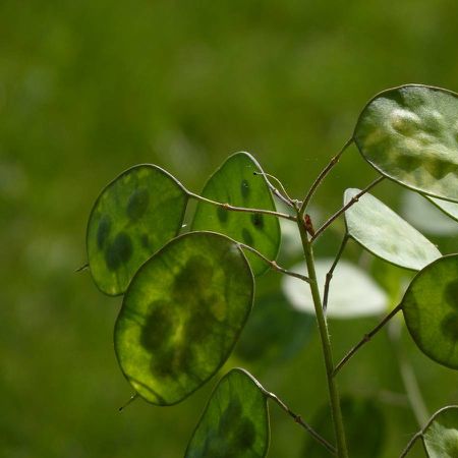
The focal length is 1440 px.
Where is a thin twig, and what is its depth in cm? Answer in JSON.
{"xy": [240, 208], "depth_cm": 34.0}
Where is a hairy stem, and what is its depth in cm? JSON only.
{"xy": [325, 346], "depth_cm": 32.5}
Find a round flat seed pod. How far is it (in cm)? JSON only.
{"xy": [444, 148], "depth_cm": 32.9}
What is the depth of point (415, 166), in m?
0.322
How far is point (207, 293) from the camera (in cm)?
31.8
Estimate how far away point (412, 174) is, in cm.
32.0
